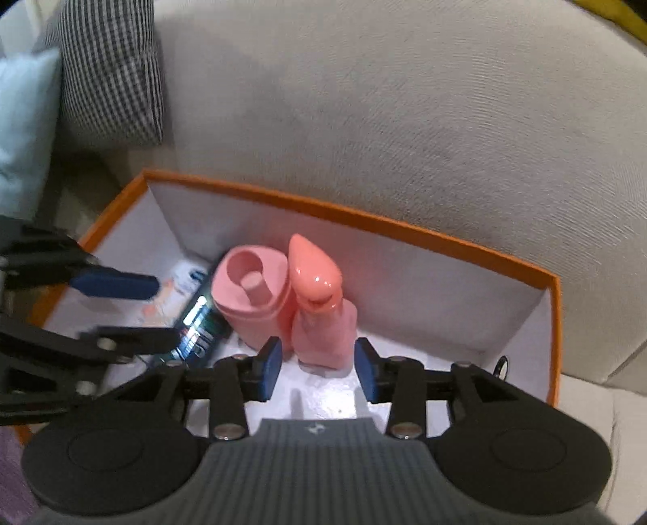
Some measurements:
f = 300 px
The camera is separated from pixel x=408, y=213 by 20.2cm.
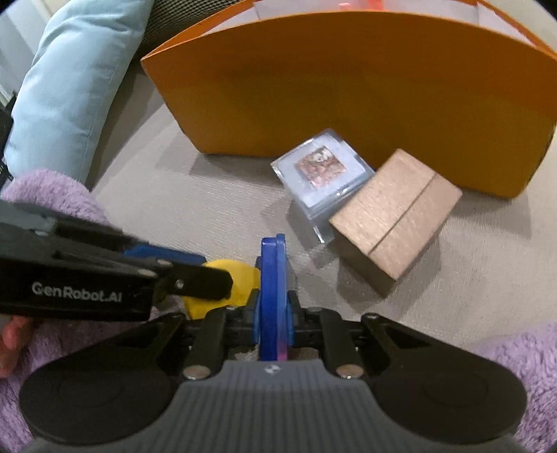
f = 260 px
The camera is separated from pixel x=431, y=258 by 14.0cm.
